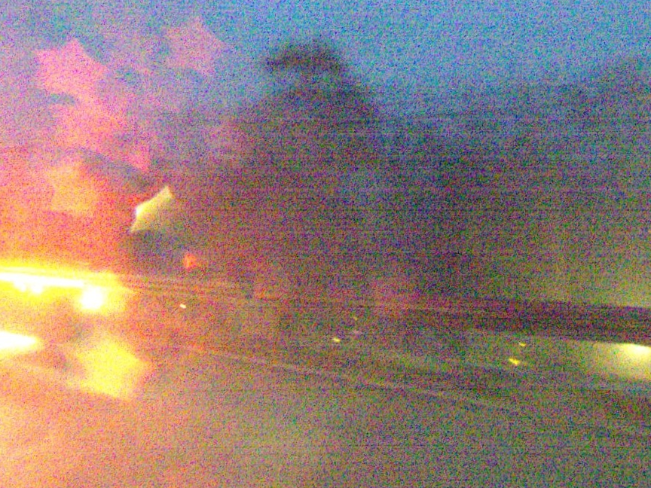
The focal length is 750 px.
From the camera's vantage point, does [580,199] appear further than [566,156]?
No

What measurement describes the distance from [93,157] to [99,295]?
6022cm

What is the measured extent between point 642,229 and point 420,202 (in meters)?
24.1

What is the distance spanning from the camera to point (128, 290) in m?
6.71

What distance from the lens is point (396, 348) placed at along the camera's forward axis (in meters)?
55.2

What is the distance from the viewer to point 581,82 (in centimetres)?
4893

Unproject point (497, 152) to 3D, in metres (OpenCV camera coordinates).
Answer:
(13.48, -6.91, 57.42)

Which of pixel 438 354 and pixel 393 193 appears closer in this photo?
pixel 393 193

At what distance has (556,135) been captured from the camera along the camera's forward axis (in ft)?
153

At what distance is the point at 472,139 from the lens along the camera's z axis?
182ft

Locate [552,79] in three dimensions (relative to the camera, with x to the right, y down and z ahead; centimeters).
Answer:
(1761, -1237, 5613)

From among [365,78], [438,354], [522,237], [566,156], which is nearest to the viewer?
[365,78]

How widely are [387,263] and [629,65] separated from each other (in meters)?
24.7

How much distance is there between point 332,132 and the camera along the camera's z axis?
111 ft

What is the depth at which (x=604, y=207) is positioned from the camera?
152ft

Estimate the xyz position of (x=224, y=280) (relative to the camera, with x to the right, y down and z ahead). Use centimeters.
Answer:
(-127, 45, 996)

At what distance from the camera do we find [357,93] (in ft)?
116

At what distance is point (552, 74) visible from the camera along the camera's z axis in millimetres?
56559

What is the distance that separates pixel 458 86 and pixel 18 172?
36.8 metres

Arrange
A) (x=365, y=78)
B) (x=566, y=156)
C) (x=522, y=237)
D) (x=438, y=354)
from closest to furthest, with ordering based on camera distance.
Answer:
(x=365, y=78) < (x=522, y=237) < (x=566, y=156) < (x=438, y=354)

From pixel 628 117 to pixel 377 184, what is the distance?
837 inches

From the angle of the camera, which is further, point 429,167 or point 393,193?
point 429,167

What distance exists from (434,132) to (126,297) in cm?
5503
